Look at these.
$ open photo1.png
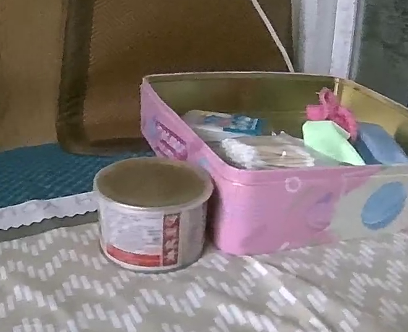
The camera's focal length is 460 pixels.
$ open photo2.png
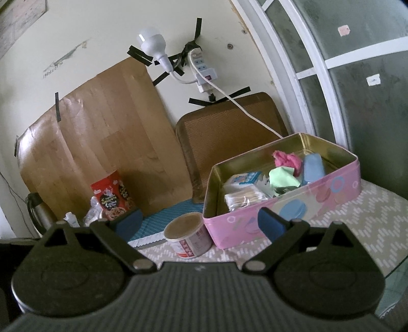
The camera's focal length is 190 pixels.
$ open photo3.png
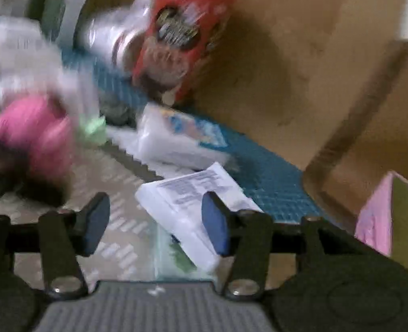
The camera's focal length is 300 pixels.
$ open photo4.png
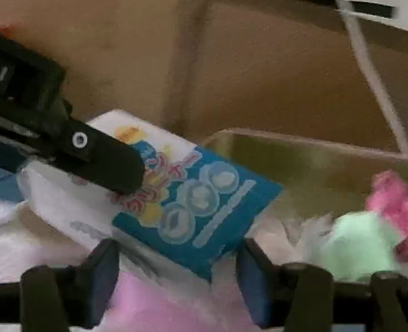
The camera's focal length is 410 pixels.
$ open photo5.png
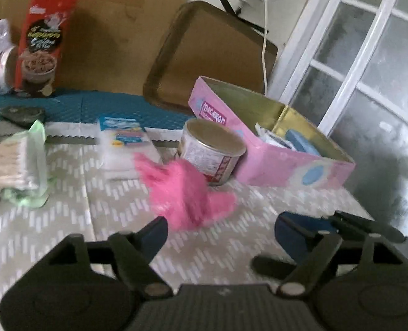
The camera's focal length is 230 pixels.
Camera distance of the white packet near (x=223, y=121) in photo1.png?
approximately 51.6 cm
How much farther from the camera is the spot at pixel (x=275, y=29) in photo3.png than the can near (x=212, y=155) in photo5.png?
14.4 cm
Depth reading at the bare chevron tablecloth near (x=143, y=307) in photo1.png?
approximately 27.7 cm
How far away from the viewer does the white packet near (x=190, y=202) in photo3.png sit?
approximately 21.0 cm
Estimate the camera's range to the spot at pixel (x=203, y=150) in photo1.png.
approximately 35.9 cm
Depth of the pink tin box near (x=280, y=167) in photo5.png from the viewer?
approximately 32.4 cm
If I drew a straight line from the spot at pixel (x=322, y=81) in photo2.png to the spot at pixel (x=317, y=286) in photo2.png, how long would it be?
approximately 49.2 cm
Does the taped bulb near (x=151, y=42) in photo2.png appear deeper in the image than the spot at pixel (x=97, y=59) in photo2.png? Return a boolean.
false
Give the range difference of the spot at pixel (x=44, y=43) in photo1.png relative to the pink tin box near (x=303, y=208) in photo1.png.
approximately 22.0 cm
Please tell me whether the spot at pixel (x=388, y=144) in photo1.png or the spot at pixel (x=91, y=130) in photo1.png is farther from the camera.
the spot at pixel (x=91, y=130) in photo1.png
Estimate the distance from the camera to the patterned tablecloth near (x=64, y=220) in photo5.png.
approximately 16.8 cm
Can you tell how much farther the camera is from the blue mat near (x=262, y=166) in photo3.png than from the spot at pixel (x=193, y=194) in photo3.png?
approximately 17.2 cm
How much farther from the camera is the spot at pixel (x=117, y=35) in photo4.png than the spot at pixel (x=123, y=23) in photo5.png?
14.2 cm
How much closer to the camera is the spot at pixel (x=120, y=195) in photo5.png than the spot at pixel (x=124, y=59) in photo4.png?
33.9 cm
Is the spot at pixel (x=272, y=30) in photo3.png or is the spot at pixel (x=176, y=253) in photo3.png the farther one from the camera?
the spot at pixel (x=272, y=30) in photo3.png
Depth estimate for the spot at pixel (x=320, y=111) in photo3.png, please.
approximately 43.6 cm
